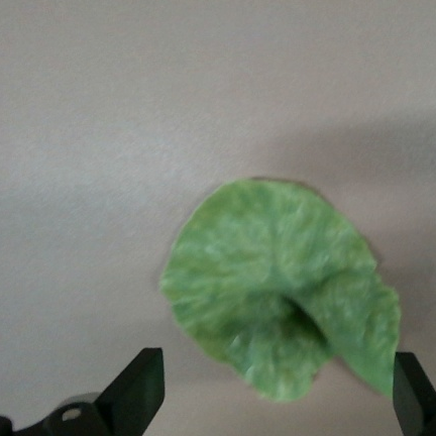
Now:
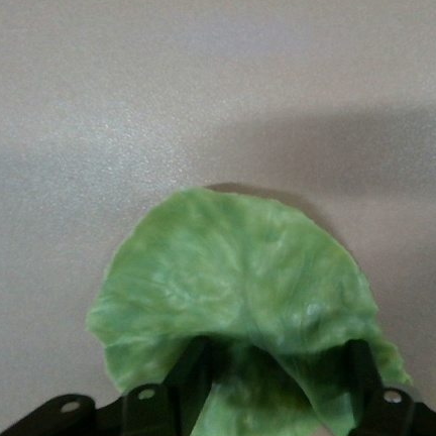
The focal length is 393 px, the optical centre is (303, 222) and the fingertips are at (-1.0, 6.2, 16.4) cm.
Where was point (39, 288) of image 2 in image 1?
[120, 263]
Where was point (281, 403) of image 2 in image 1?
[303, 337]
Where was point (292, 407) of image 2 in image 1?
[312, 340]
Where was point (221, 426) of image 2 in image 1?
[260, 355]
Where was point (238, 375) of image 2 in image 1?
[268, 316]
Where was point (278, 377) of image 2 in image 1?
[297, 316]
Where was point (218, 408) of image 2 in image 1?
[257, 342]
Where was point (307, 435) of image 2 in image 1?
[324, 362]
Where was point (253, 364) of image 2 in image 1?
[278, 307]
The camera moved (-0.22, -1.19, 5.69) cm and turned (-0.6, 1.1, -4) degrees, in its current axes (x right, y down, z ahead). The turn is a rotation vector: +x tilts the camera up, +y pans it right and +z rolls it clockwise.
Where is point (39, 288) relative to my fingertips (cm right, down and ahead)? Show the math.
Match in image 1: (120, 263)
Lens distortion: small
With the camera's turn undone = (120, 263) rotated by (0.6, -1.1, 4) degrees = (109, 246)
Shift in x = 109 - 39 = 70 px
Pixels from centre = 109 - 303 = -194 px
Depth = (focal length * move right - pixels from centre * move ahead) / shift = (393 * (-0.22) - (-194) * 5.69) / 70 = (-86.46 - (-1103.86)) / 70 = 1017.4 / 70 = 14.5 cm
Right of the camera = (x - centre x) * depth / focal length = (39 - 303) * 14.5 / 393 = -9.7 cm
Down from the camera = (y - centre y) * depth / focal length = (288 - 222) * 14.5 / 393 = 2.4 cm
Offset = (right, down, depth) - fingertips = (-9.7, 2.4, 14.5) - (-1.0, 6.2, 16.4) = (-8.7, -3.8, -1.9) cm
Is that point where the fingertips would close? no
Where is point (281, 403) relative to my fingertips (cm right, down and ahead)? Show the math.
Match in image 1: (303, 337)
Lens distortion: small
With the camera's turn undone = (303, 337) rotated by (0.6, -1.1, 4) degrees = (288, 332)
Shift in y = 332 - 403 = -71 px
Pixels from centre = 332 - 222 = 110 px
Depth = (focal length * move down - pixels from centre * move ahead) / shift = (393 * (-1.19) - 110 * 5.69) / (-71) = (-467.67 - 625.9) / (-71) = -1093.57 / (-71) = 15.4 cm
Right of the camera = (x - centre x) * depth / focal length = (281 - 303) * 15.4 / 393 = -0.9 cm
Down from the camera = (y - centre y) * depth / focal length = (403 - 222) * 15.4 / 393 = 7.1 cm
Offset = (right, down, depth) - fingertips = (-0.9, 7.1, 15.4) - (-1.0, 6.2, 16.4) = (0.1, 0.9, -1.0) cm
Is that point where the fingertips would close? yes
